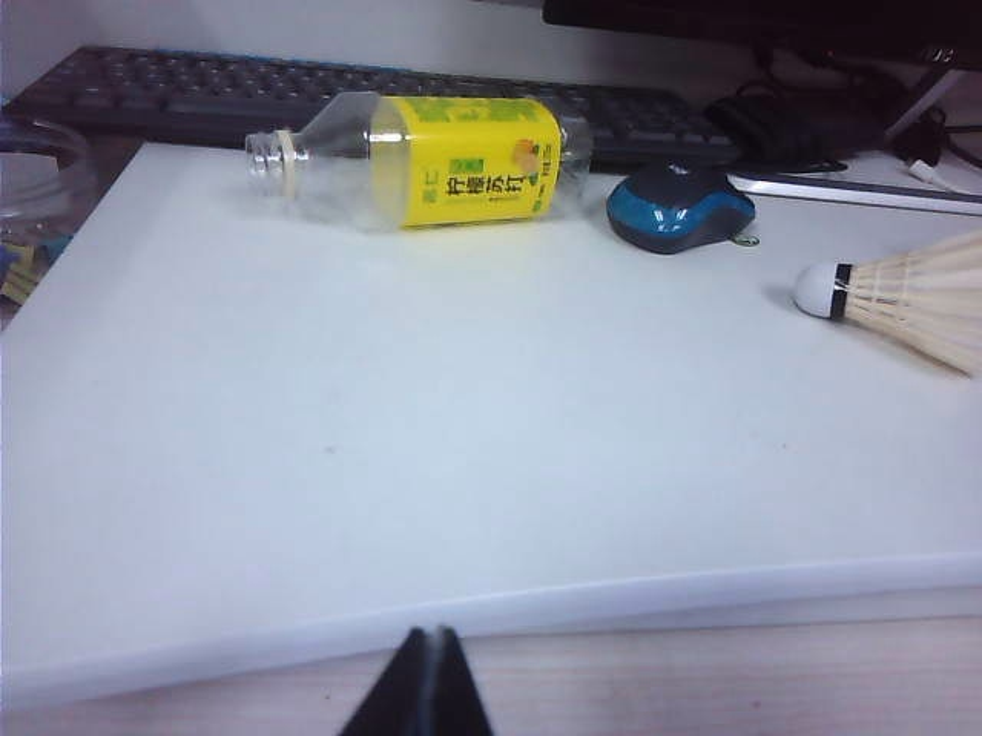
Is the blue mouse located at column 669, row 207 too wide to fit between gripper fingers opened all the way to 9cm? No.
To put the blue mouse located at column 669, row 207 where the keyboard located at column 192, row 98 is, should it go right or left in the photo? left
The shuttlecock located at column 918, row 298 stays where it is. Does the blue mouse located at column 669, row 207 need to be moved left or right to reach it? right
As seen in the frame, should the keyboard located at column 192, row 98 be carried up or down to reach the shuttlecock located at column 918, row 298? down
